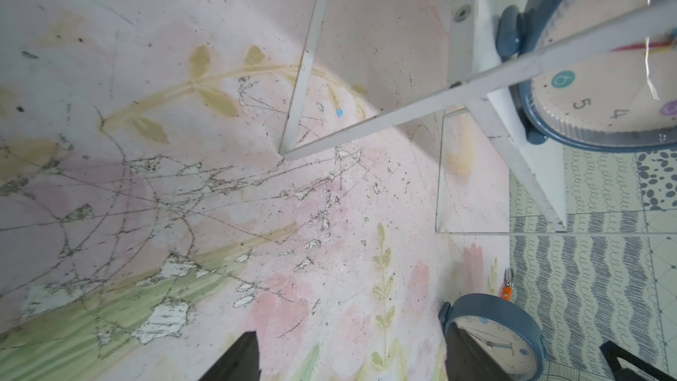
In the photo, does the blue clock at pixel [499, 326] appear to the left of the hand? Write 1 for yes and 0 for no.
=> 0
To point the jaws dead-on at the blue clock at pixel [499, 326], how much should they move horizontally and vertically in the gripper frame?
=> right by 7.4 in, then down by 7.6 in
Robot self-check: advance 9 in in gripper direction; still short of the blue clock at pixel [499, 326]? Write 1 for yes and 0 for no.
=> 0
